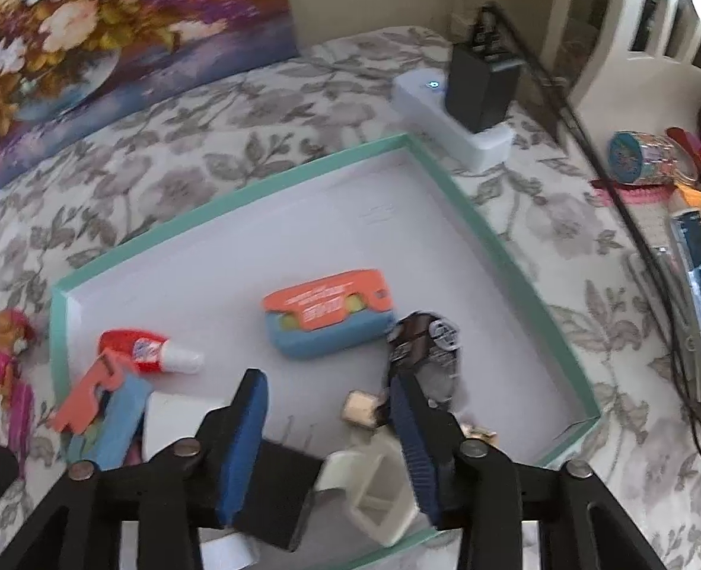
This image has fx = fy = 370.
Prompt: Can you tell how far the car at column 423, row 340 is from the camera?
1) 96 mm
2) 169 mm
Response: 2)

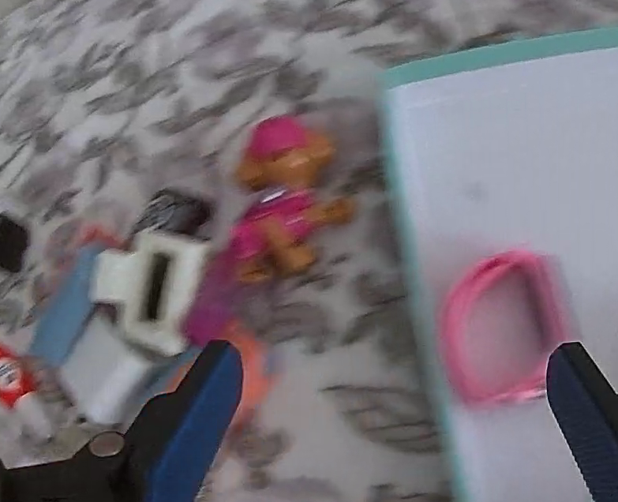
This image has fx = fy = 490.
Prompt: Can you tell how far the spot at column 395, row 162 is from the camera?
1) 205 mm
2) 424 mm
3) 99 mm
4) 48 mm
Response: 1)

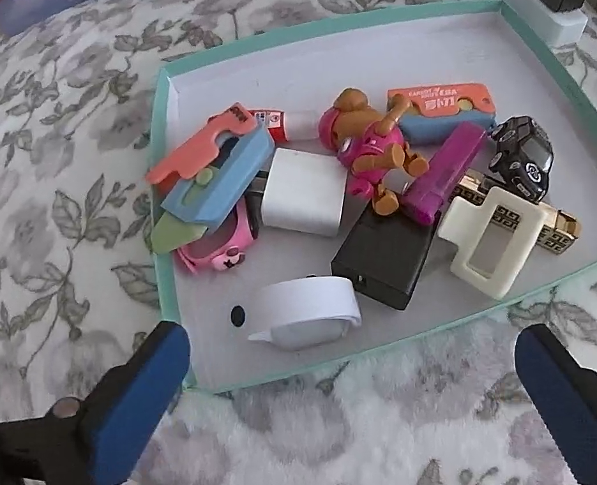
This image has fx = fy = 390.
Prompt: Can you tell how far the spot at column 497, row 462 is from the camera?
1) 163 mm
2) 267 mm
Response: 1)

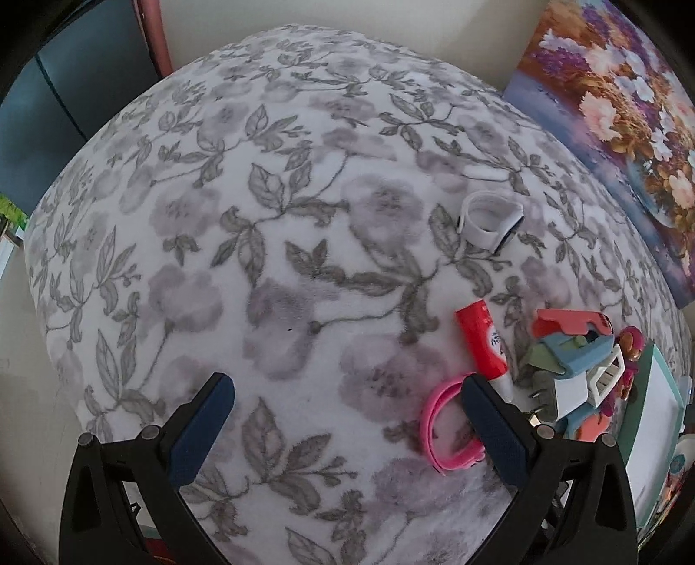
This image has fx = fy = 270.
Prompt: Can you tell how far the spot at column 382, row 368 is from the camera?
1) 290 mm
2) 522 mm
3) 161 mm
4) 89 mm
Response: 3)

